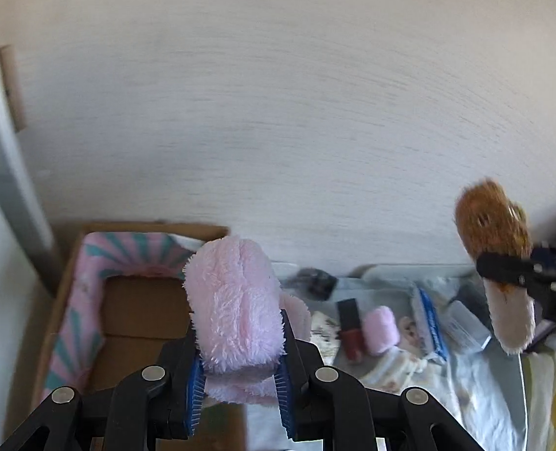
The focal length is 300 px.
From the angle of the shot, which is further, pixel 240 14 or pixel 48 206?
pixel 48 206

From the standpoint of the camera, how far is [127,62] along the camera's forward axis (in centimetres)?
19.3

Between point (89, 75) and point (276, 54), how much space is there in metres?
0.15

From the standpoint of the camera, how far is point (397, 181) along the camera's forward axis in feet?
1.08

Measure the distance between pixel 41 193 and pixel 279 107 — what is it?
264 mm

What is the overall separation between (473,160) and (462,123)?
2.15 inches

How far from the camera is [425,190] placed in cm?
33.9

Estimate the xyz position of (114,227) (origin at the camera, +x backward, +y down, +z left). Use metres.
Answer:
(-0.308, 0.000, 0.184)

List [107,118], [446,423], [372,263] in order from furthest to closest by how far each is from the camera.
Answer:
[372,263] > [107,118] > [446,423]

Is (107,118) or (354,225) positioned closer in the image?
(107,118)

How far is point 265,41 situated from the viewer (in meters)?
0.20

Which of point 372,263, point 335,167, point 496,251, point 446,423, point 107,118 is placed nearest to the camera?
point 446,423

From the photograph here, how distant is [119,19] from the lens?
165 mm

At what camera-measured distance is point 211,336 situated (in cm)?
9.1

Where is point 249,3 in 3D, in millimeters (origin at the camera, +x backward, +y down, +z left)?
(-180, -168, 14)

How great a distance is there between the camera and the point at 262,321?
0.315 ft

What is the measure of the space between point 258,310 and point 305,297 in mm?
329

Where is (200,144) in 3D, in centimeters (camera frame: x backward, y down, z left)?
(-26.0, -7.4, 6.8)

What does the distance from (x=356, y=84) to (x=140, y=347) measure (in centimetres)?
36.0

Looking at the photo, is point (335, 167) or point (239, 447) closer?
point (239, 447)

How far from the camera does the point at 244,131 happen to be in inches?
10.18

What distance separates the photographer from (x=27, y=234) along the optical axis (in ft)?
0.76

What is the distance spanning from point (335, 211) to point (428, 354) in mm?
227
